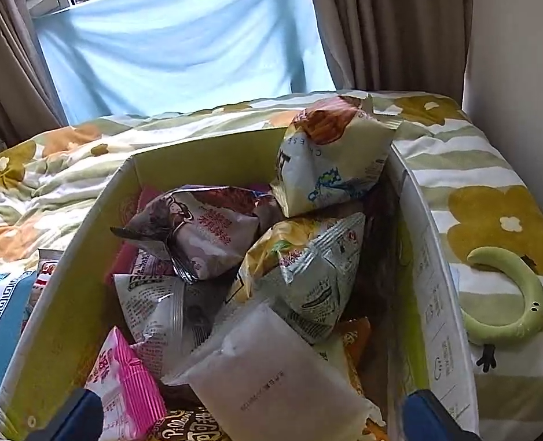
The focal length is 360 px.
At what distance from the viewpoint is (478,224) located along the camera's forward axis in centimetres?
59.5

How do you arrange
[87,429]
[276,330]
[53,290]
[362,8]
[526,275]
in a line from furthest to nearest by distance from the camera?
1. [362,8]
2. [526,275]
3. [53,290]
4. [276,330]
5. [87,429]

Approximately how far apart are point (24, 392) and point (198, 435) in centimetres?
11.4

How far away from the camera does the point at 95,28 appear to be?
4.140ft

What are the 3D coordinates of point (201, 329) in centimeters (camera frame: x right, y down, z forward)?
(-4.5, 7.0, 22.0)

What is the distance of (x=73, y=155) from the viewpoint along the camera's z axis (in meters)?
1.102

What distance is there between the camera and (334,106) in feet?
0.839

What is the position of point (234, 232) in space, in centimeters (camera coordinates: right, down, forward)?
(-2.5, 0.8, 23.9)

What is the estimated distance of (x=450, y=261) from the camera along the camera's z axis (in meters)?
0.549

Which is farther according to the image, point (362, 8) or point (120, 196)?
point (362, 8)

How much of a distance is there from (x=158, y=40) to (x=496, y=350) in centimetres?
152.3

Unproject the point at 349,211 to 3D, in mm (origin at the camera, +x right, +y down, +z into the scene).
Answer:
(57, -8, 258)

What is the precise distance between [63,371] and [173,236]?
0.122 m

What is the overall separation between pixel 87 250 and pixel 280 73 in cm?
134.5

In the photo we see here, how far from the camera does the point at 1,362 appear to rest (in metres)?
0.322

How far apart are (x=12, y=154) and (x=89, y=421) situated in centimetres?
144.0

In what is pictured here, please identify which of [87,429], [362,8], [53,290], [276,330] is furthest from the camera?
[362,8]

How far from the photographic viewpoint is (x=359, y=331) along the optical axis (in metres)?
0.229

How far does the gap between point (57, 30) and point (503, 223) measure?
176.0 centimetres

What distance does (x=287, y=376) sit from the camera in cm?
17.0

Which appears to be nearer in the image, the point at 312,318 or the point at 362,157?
the point at 312,318

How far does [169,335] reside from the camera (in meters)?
0.213

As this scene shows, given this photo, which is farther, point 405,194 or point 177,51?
point 177,51
